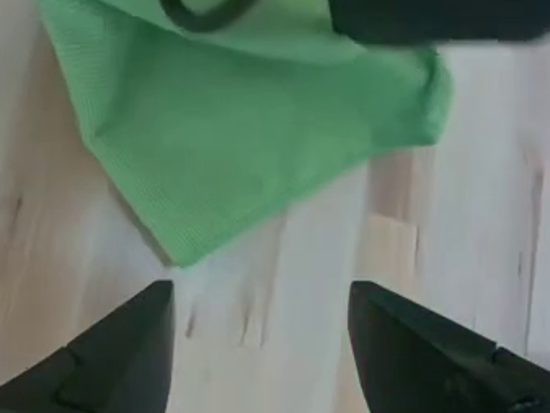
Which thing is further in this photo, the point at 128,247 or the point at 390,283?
the point at 390,283

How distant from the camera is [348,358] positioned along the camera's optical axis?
0.27 meters

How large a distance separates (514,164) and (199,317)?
0.22 m

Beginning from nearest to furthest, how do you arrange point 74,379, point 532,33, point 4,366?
point 74,379
point 532,33
point 4,366

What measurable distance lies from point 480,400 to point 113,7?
0.22m

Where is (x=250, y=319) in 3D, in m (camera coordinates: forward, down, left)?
(0.250, 0.053, 0.012)

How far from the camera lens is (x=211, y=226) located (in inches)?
9.50

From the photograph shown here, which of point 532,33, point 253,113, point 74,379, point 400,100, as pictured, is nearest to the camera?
point 74,379

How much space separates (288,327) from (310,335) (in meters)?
0.01

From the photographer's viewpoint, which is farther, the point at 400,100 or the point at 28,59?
the point at 400,100

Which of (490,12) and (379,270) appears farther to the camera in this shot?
(379,270)

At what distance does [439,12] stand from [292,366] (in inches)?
7.56

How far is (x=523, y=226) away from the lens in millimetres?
342

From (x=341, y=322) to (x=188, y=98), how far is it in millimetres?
134

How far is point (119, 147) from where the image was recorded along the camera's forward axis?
0.23 meters

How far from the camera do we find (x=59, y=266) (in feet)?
0.69

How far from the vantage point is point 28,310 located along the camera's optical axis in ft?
0.67

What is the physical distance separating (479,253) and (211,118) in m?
0.18

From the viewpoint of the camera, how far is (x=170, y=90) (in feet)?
0.78

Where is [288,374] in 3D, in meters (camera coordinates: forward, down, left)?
(0.257, 0.081, -0.006)

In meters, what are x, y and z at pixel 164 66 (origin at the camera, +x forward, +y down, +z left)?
(0.238, -0.064, 0.051)

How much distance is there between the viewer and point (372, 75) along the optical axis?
279mm

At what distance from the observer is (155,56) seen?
23.7 cm
